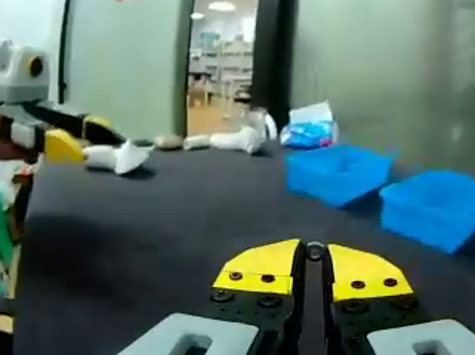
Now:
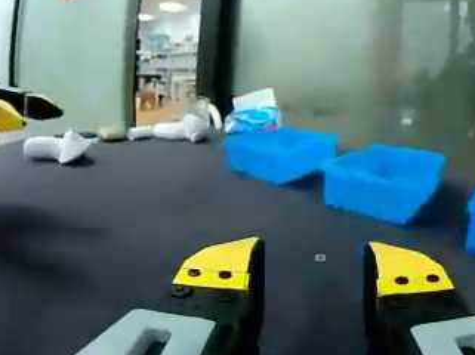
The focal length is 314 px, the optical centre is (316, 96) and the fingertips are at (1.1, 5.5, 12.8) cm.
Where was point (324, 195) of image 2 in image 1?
[381, 222]
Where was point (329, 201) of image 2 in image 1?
[385, 227]
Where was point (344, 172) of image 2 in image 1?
[400, 200]
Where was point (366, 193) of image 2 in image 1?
[421, 221]
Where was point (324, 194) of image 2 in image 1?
[381, 221]
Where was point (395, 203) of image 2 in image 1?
[447, 231]
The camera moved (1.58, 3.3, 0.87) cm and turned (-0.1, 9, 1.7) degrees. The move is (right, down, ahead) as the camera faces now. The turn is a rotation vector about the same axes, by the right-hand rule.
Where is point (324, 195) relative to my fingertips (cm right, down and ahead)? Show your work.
In image 1: (381, 222)
Lens distortion: too large to triangulate
Depth ≈ 37.6 cm
Right of the camera ≈ 1.0 cm
Down from the camera ≈ 12.3 cm
Offset = (right, down, depth) - fingertips = (1.0, 12.3, 37.6) - (1.1, 5.5, 12.8) = (-0.1, 6.8, 24.8) cm
Is that point where the fingertips would close? no
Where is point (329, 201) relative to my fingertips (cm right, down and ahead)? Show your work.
In image 1: (385, 227)
Lens distortion: too large to triangulate
Depth ≈ 37.2 cm
Right of the camera ≈ 1.6 cm
Down from the camera ≈ 13.0 cm
Offset = (right, down, depth) - fingertips = (1.6, 13.0, 37.2) - (1.1, 5.5, 12.8) = (0.5, 7.5, 24.4) cm
Is that point where the fingertips would close? no
